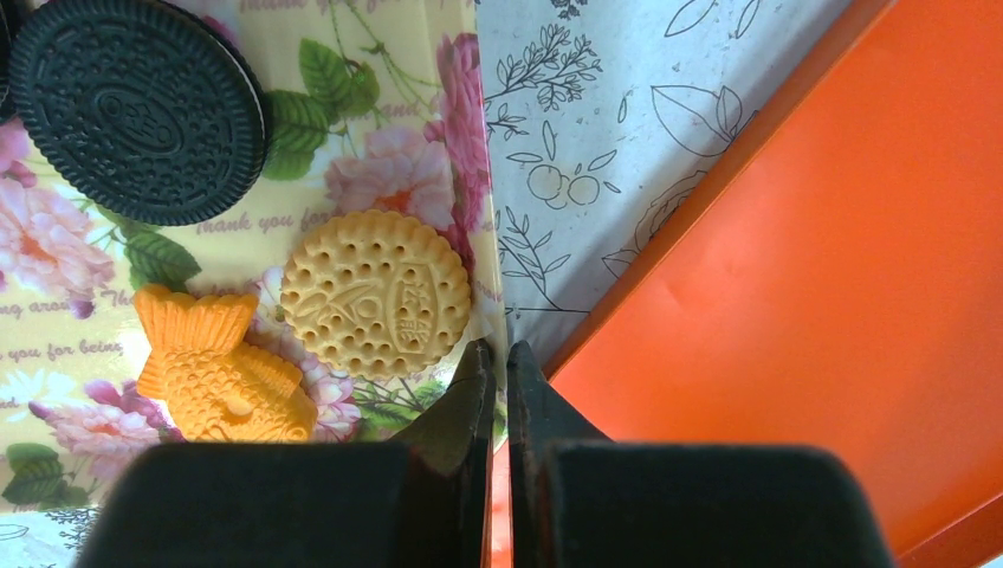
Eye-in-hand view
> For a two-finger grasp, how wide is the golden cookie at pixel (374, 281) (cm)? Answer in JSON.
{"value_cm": 4.7}
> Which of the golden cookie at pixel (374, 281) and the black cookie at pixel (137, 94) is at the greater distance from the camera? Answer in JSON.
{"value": "golden cookie"}
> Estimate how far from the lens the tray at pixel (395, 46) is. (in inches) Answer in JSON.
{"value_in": 4.4}
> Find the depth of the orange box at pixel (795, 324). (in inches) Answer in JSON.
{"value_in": 6.2}
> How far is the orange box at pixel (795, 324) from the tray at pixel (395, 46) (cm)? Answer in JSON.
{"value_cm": 13.9}
